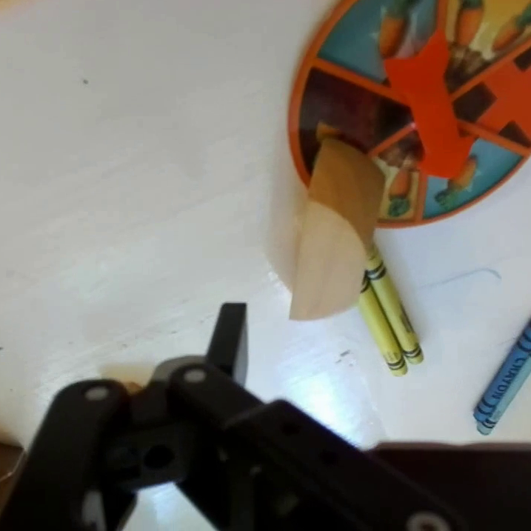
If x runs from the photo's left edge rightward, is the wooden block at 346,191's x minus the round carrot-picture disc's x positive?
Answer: no
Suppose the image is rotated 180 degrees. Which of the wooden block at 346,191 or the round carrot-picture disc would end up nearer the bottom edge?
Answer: the round carrot-picture disc
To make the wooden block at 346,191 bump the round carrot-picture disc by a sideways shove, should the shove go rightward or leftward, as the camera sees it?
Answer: rightward
